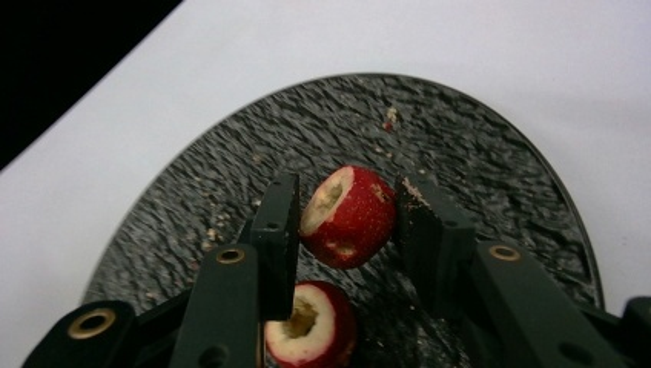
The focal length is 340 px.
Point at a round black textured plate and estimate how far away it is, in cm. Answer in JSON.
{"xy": [310, 129], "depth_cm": 17.8}
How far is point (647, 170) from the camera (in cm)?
11.8
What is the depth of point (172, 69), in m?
0.349
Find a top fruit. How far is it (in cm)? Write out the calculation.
Location: (349, 212)
Edge pixels: (314, 253), (384, 182)
Size in the image = √((384 - 314)² + (253 - 182)²) = 100 px
Physical size ≈ 2.9 cm
Distance = focal length × physical size / size in the image = 340 × 2.9 / 100 = 9.9 cm
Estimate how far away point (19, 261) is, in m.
0.255
